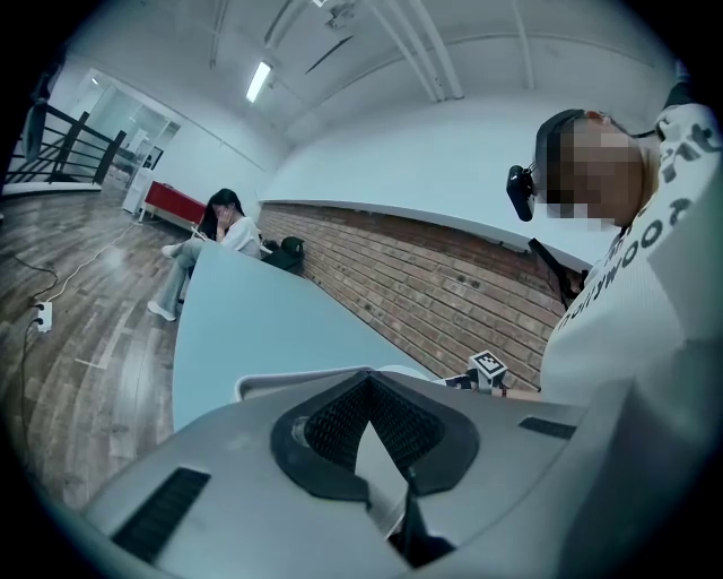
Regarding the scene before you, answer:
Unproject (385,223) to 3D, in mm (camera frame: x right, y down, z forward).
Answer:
(132, -454, 1122)

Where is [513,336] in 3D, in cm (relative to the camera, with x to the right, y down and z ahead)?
(60.9, 19.5, 56.8)

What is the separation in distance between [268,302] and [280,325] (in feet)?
0.433

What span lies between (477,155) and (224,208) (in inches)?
63.24

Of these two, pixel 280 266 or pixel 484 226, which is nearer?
pixel 484 226

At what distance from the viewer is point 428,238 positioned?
0.915 meters

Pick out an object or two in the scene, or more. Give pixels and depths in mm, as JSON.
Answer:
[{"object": "person", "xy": [220, 232], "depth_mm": 920}]

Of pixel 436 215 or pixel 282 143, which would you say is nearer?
pixel 436 215

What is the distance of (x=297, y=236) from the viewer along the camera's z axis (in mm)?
1769

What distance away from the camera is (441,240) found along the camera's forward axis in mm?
870

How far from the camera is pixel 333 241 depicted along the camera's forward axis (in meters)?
1.376

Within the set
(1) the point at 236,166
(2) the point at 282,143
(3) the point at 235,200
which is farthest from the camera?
(2) the point at 282,143

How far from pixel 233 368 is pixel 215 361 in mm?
29

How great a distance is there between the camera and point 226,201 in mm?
894

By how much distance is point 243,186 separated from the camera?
2.894 meters

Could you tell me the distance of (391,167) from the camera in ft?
3.465

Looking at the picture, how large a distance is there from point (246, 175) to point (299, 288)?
3850mm

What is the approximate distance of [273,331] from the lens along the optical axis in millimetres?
369
